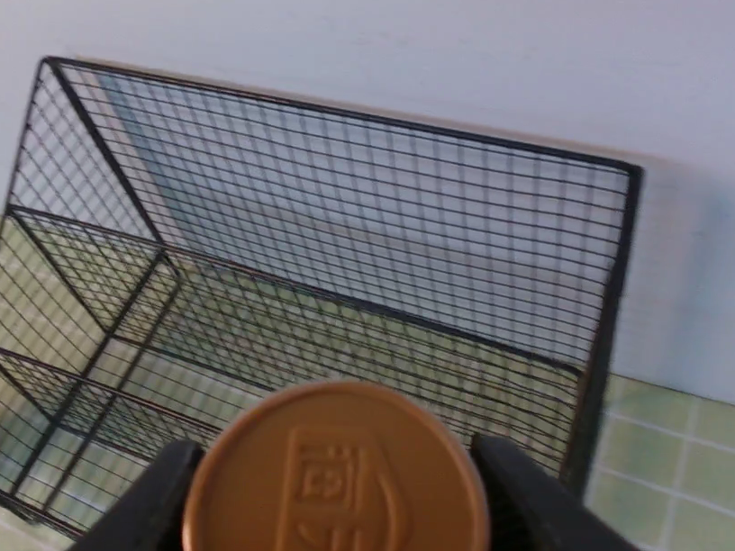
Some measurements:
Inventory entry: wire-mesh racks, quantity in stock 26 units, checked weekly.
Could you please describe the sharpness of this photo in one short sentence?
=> The image is somewhat soft and slightly blurry.
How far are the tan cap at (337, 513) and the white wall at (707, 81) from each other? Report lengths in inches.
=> 13.0
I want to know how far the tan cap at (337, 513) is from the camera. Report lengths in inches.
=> 3.4
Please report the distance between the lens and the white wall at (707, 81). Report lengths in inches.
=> 14.2
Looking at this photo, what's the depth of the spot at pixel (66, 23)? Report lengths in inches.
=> 18.6
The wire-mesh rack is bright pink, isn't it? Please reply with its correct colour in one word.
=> Black
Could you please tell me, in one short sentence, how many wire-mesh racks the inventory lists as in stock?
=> The inventory lists 26 units in stock.
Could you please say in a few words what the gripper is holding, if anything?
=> A round, brown-orange cap
